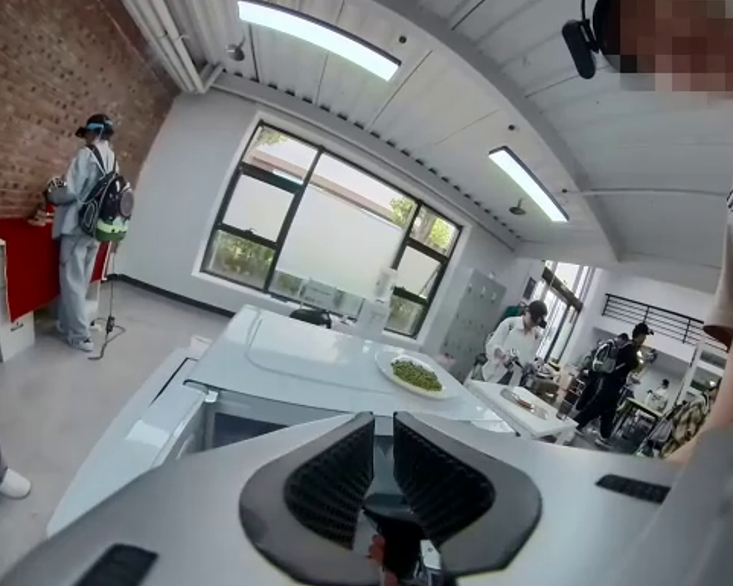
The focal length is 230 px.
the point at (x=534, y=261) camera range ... 4.23 m
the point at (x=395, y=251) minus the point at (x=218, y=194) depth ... 1.17 m
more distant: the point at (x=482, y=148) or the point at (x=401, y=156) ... the point at (x=401, y=156)
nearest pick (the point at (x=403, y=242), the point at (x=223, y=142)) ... the point at (x=223, y=142)
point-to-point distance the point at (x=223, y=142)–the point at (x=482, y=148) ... 3.08 m
